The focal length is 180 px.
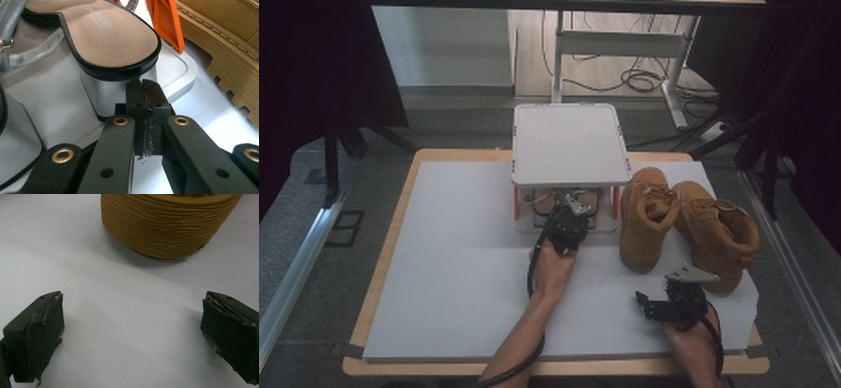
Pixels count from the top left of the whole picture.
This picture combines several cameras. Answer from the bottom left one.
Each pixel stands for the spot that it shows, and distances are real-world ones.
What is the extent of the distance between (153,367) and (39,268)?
9.8cm

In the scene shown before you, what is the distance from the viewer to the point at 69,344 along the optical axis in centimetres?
9.6

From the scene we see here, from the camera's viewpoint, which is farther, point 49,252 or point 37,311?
point 49,252

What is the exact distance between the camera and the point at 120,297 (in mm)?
112

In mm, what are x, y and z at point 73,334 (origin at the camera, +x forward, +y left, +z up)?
(99, 32, -25)

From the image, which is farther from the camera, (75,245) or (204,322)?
(75,245)

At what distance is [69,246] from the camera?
0.425 feet

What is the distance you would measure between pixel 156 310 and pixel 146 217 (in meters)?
0.054

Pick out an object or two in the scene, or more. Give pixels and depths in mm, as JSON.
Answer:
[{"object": "tan suede boot", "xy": [166, 221], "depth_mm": 96}]

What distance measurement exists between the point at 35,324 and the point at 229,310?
76mm

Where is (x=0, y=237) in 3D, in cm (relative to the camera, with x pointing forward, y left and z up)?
(13.0, 10.1, 4.2)

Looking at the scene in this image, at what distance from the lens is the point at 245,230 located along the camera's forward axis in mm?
147

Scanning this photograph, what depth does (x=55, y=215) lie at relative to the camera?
0.476 feet

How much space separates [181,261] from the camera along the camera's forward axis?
0.128m

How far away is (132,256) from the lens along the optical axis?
5.05 inches

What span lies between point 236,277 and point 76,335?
0.368 feet

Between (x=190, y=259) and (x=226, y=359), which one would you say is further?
(x=190, y=259)

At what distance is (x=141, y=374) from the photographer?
91 millimetres
